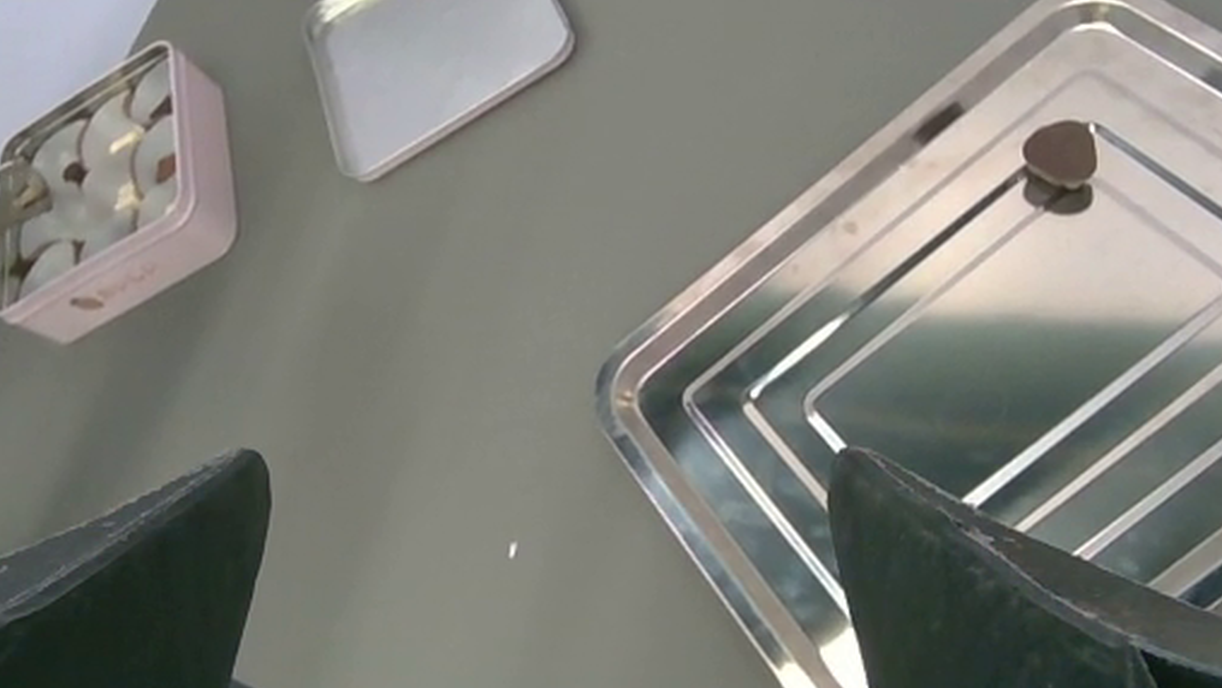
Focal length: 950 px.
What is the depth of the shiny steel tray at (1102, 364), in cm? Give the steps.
Actual size ≈ 25.9 cm
Opposite edges: (876, 138), (1212, 602)
Apparent size = √((1212 - 876)² + (602 - 138)²) = 573 px
Distance from the camera = focal length × actual size / apparent size = 950 × 25.9 / 573 = 42.9 cm
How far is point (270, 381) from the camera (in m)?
0.613
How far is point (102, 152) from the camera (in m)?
0.743
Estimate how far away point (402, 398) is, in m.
0.564
